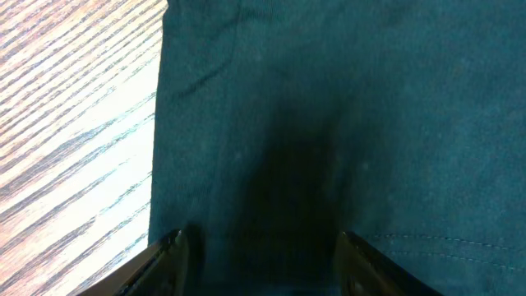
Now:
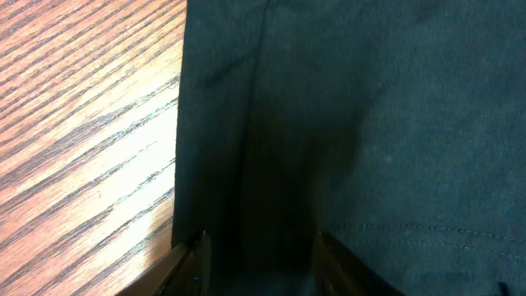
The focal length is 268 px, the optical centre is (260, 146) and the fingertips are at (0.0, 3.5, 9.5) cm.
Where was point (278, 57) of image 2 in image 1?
[249, 68]
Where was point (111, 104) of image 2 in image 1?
[93, 121]
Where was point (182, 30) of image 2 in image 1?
[158, 48]
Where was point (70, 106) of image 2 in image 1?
[56, 124]
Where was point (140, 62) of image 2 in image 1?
[119, 80]
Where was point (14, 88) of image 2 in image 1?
[8, 109]
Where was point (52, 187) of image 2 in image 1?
[40, 199]
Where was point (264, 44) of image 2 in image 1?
[235, 57]
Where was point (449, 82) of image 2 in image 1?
[426, 85]
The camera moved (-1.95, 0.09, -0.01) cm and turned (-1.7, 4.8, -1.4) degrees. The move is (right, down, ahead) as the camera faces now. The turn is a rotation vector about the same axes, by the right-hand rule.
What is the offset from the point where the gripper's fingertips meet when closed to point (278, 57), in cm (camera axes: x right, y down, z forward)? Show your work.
Same point in image 1: (249, 68)
Lens distortion: small
Without the rotation = (249, 68) rotated by (1.7, -4.8, 1.4) degrees = (228, 58)
Shift in x = 228 - 278 = -50 px
Pixels from centre = 228 - 260 = -32 px
Depth = (focal length * move right - pixels from centre * move ahead) / shift = (268 * (-1.95) - (-32) * (-0.01)) / (-50) = (-522.6 - 0.32) / (-50) = -522.92 / (-50) = 10.5 cm
Right of the camera = (x - centre x) * depth / focal length = (278 - 260) * 10.5 / 268 = 0.7 cm
Down from the camera = (y - centre y) * depth / focal length = (57 - 146) * 10.5 / 268 = -3.5 cm
From the fingertips = (right, down, depth) - fingertips = (0.7, -3.5, 10.5) - (0.0, 3.5, 9.5) = (0.7, -7.0, 1.0) cm
Would closing now pinch that exact spot? no
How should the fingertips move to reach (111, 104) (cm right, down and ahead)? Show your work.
Same point in image 1: (93, 121)
Lens distortion: small
Without the rotation = (93, 121) rotated by (1.7, -4.8, 1.4) degrees = (60, 107)
Shift in x = 60 - 111 = -51 px
Pixels from centre = 60 - 260 = -200 px
Depth = (focal length * move right - pixels from centre * move ahead) / shift = (268 * (-1.95) - (-200) * (-0.01)) / (-51) = (-522.6 - 2) / (-51) = -524.6 / (-51) = 10.3 cm
Right of the camera = (x - centre x) * depth / focal length = (111 - 260) * 10.3 / 268 = -5.7 cm
Down from the camera = (y - centre y) * depth / focal length = (104 - 146) * 10.3 / 268 = -1.6 cm
From the fingertips = (right, down, depth) - fingertips = (-5.7, -1.6, 10.3) - (0.0, 3.5, 9.5) = (-5.7, -5.1, 0.8) cm
Would closing now pinch that exact spot? no
